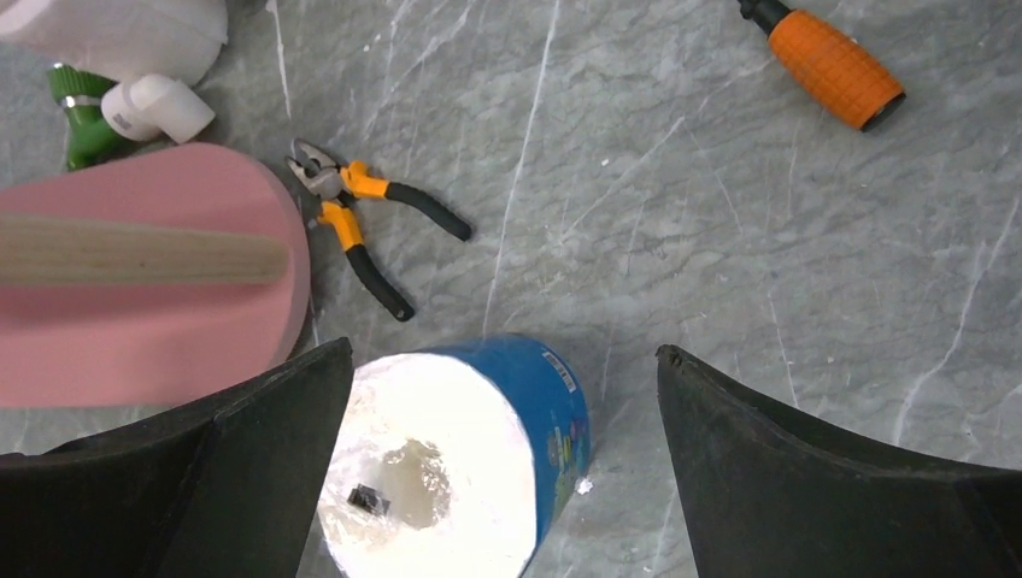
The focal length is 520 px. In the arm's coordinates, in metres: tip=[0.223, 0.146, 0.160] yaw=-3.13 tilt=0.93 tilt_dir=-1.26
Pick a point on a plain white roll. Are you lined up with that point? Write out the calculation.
Plain white roll: at (423, 403)
Spot straight below the gripper: (611, 322)
Offset right in the picture ≈ -0.054 m
Offset up in the picture ≈ -0.028 m
Picture right, in the arm's axes = (cos(yaw), sin(yaw)) = (cos(-3.13), sin(-3.13)) = (-1.000, -0.012)
Picture up, in the arm's axes = (-sin(yaw), cos(yaw)) = (0.012, -1.000)
Move = offset right × picture right + offset up × picture up = -0.054 × (-1.000, -0.012) + (-0.028) × (0.012, -1.000) = (0.054, 0.029) m
Target = tip + move = (0.223, 0.146) + (0.054, 0.029) = (0.277, 0.175) m
Length of the move = √(0.054² + 0.029²) = 0.061 m
Lined up (within 0.02 m)? 0.061 ≥ 0.02, so no
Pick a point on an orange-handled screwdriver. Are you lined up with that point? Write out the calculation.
Orange-handled screwdriver: at (828, 63)
Spot straight below the gripper: (611, 322)
Offset right in the picture ≈ 0.103 m
Offset up in the picture ≈ 0.121 m
Picture right, in the arm's axes = (cos(yaw), sin(yaw)) = (cos(-3.13), sin(-3.13)) = (-1.000, -0.012)
Picture up, in the arm's axes = (-sin(yaw), cos(yaw)) = (0.012, -1.000)
Move = offset right × picture right + offset up × picture up = 0.103 × (-1.000, -0.012) + 0.121 × (0.012, -1.000) = (-0.102, -0.122) m
Target = tip + move = (0.223, 0.146) + (-0.102, -0.122) = (0.121, 0.024) m
Length of the move = √((-0.102)² + (-0.122)²) = 0.159 m
Lined up (within 0.02 m)? 0.159 ≥ 0.02, so no
